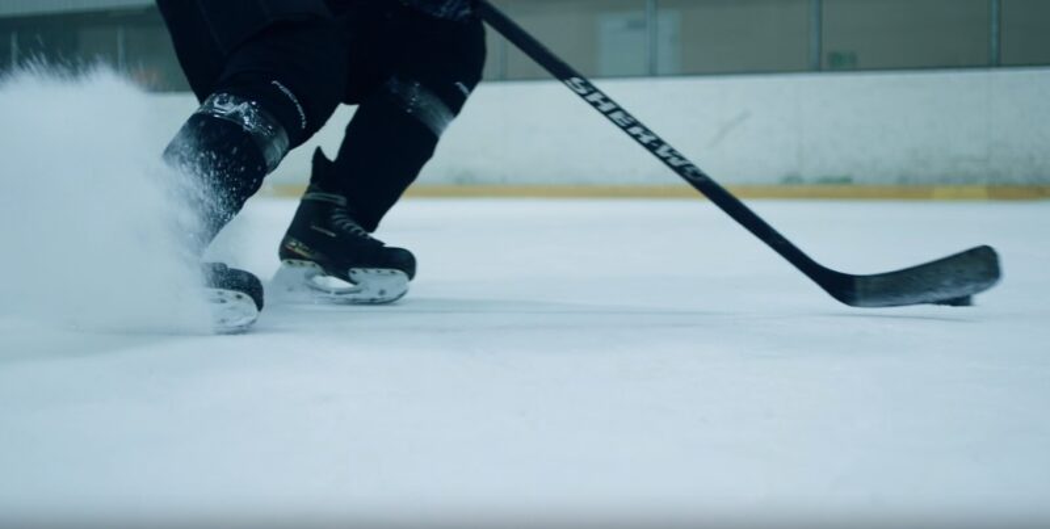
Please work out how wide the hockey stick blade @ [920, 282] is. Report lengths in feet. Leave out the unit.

0.2

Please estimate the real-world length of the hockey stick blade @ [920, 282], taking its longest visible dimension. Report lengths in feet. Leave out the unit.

1.0

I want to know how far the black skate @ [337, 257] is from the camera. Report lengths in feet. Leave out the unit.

10.8

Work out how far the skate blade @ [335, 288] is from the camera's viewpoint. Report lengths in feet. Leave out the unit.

11.1

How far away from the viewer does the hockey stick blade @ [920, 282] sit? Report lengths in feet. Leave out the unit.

10.3

